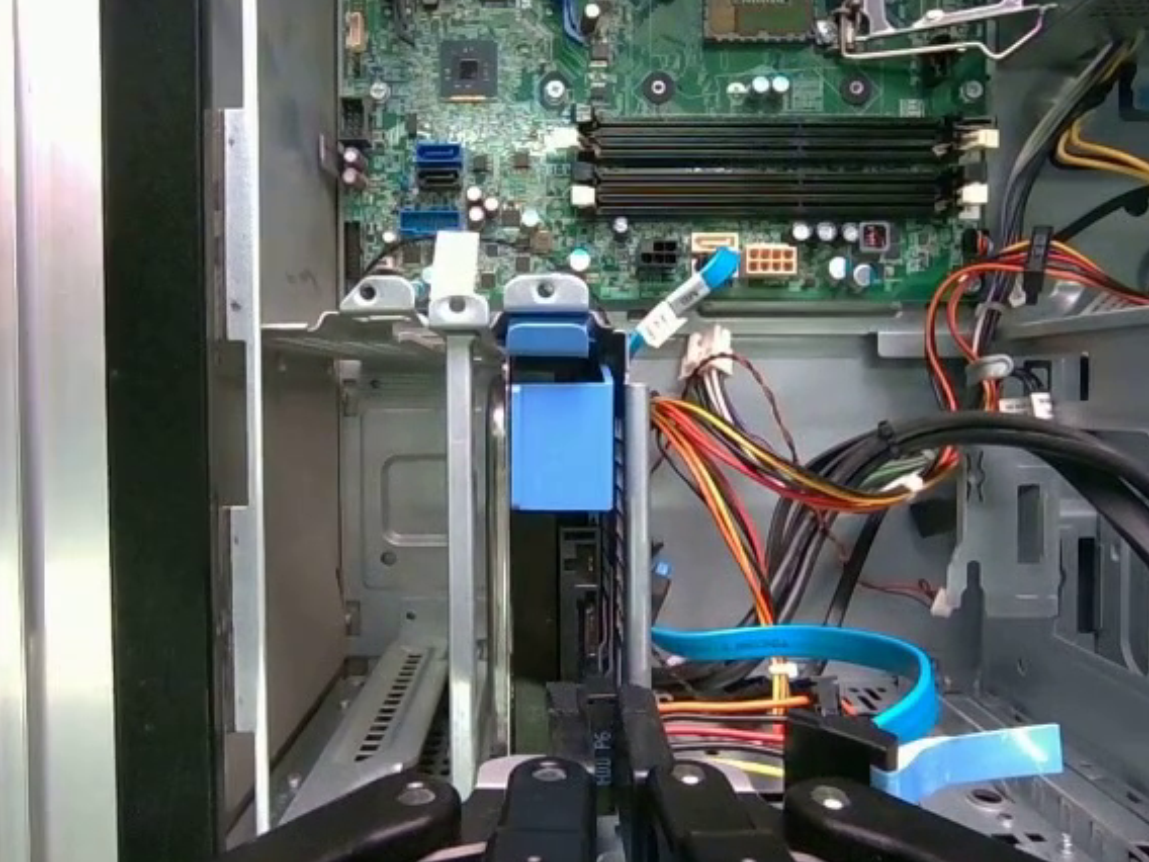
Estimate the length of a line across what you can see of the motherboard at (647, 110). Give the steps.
Real span ≈ 24.5 cm
Opposite edges: (340, 110), (984, 110)
Span in pixels = 984 − 340 = 644 px
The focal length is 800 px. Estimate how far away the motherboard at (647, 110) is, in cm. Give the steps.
Distance from the camera = focal length × real span / span in pixels = 800 × 24.5 / 644 = 30.4 cm
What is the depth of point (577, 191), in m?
0.289
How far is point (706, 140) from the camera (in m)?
0.299
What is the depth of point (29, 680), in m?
0.326
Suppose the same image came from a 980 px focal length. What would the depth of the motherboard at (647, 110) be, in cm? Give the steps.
Distance from the camera = focal length × real span / span in pixels = 980 × 24.5 / 644 = 37.3 cm
